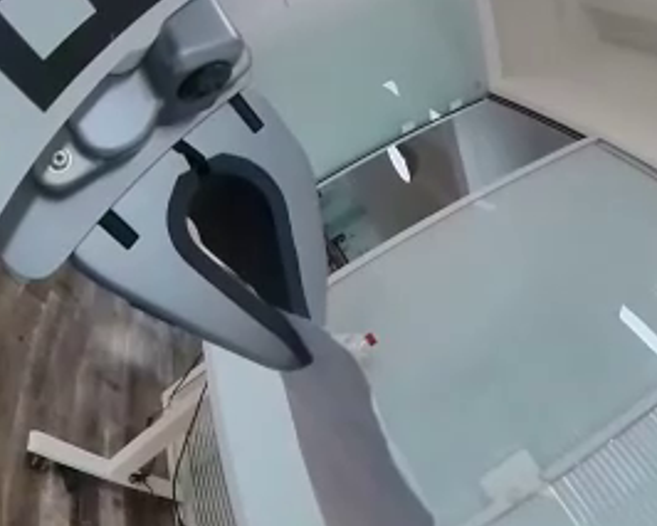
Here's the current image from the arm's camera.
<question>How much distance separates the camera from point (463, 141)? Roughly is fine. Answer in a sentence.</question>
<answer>From the viewpoint of this photo, point (463, 141) is 202 centimeters away.</answer>
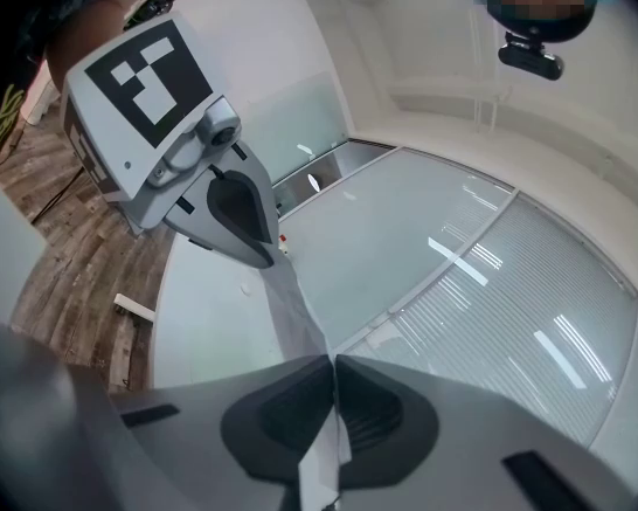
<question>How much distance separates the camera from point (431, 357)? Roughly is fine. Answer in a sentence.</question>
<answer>From the viewpoint of this photo, point (431, 357) is 47 centimeters away.</answer>
